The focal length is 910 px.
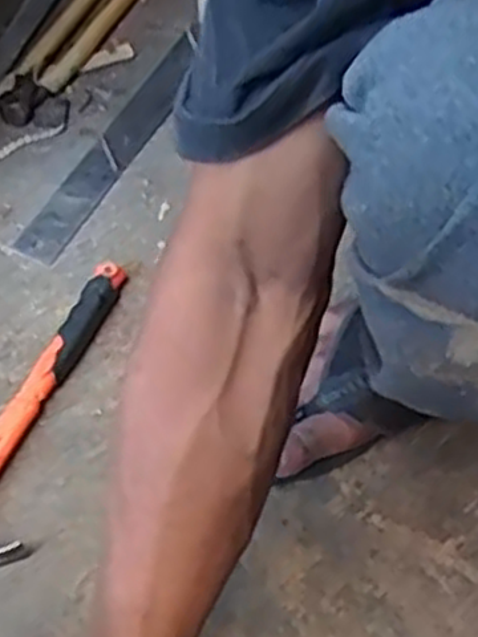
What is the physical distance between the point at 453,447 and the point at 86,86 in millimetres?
452

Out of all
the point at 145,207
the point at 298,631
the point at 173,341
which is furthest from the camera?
the point at 145,207

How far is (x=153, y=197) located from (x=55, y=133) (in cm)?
11.3

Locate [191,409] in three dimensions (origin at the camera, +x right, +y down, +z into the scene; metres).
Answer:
(-0.021, 0.041, 0.411)

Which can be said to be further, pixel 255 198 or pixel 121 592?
pixel 121 592

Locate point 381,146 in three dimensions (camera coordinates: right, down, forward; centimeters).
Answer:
(3.9, -4.7, 26.5)

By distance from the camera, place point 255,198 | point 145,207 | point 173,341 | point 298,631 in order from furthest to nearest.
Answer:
point 145,207, point 298,631, point 173,341, point 255,198

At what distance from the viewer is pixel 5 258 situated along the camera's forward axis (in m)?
0.709

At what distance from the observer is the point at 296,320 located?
0.417 m

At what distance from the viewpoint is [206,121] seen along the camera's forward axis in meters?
0.344

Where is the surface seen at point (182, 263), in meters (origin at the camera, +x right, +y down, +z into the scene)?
(-0.025, -0.024, 0.407)

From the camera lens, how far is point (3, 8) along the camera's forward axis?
2.910 ft

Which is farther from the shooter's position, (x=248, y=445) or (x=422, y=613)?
(x=422, y=613)

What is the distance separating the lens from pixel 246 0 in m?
0.319

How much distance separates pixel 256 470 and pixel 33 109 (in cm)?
48.4

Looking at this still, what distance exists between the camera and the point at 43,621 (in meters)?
0.542

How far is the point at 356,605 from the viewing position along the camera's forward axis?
0.560 meters

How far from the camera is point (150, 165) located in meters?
0.772

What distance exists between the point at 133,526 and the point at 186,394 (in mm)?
71

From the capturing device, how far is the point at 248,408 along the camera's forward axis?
0.420 meters

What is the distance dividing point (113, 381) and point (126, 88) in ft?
1.022

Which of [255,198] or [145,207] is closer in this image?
[255,198]

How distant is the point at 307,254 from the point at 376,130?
12.6cm
